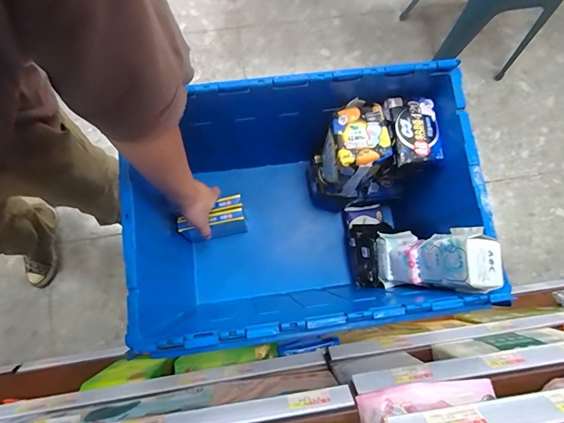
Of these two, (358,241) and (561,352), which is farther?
(358,241)

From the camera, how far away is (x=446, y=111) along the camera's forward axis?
680 millimetres

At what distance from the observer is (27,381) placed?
3.621 feet

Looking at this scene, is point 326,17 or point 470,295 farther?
point 326,17

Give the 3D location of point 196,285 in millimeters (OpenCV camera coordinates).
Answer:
(-210, 182, 900)

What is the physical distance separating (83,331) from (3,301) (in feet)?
1.108

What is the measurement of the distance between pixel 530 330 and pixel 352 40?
1.394m

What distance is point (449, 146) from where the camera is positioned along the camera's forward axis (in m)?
0.684

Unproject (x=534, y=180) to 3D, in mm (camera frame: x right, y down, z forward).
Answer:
(1060, -131, 1535)

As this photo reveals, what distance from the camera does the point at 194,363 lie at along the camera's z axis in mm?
933

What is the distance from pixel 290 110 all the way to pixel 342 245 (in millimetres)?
377

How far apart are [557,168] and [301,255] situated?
130.4 centimetres

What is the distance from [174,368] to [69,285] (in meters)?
0.712

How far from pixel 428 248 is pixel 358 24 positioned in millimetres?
1397

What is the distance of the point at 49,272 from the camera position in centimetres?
136.2

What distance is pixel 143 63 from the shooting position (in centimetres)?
34.9

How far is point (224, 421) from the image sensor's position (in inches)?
21.48

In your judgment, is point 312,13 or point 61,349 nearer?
point 61,349

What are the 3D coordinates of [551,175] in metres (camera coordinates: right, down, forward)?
(1.135, -0.150, 1.542)

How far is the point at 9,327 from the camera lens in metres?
1.364

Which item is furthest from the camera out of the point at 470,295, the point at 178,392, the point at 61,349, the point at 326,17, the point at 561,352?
the point at 326,17

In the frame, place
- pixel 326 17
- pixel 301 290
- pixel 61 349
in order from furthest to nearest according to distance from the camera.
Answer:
1. pixel 326 17
2. pixel 61 349
3. pixel 301 290

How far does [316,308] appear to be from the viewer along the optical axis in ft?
2.902
